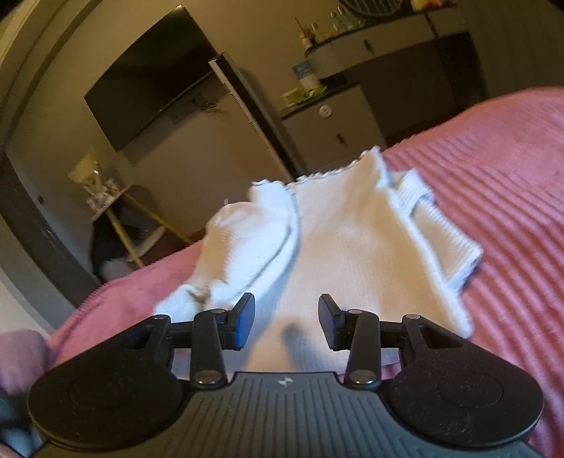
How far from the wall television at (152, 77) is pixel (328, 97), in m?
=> 1.16
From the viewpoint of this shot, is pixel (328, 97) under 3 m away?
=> yes
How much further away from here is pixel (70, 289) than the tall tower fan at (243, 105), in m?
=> 0.93
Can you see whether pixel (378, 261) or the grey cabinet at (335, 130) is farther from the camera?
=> grey cabinet at (335, 130)
